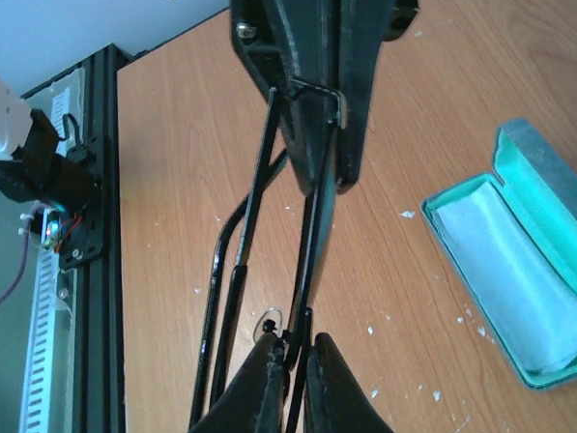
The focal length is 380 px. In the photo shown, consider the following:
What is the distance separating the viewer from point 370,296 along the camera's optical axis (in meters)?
0.327

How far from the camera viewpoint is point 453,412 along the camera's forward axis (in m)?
0.272

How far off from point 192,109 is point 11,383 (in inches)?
15.61

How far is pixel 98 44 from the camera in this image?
2.134 feet

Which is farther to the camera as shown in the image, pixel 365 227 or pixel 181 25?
pixel 181 25

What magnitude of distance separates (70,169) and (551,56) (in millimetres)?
535

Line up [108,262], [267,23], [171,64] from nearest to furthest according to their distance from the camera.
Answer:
[267,23] < [108,262] < [171,64]

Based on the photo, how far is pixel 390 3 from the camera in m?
0.094

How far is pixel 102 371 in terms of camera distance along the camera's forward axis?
39.7 cm

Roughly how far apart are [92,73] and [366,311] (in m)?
0.603

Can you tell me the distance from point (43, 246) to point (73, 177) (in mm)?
99

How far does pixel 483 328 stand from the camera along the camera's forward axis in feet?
0.938

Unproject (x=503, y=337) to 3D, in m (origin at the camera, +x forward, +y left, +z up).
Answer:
(0.263, -0.152, -0.086)

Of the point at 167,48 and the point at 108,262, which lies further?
the point at 167,48

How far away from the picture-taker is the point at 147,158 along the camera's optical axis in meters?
0.506

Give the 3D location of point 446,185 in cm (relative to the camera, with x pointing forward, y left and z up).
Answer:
(34.1, -14.3, 2.8)

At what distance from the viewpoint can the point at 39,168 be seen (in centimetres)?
40.8

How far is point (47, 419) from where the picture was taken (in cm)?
39.8

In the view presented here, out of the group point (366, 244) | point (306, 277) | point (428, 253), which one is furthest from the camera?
point (366, 244)

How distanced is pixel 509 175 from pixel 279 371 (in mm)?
297

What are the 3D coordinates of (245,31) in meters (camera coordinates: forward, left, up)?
(0.125, 0.014, 0.061)

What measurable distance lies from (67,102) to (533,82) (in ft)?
2.175

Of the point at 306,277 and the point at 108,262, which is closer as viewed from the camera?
the point at 306,277
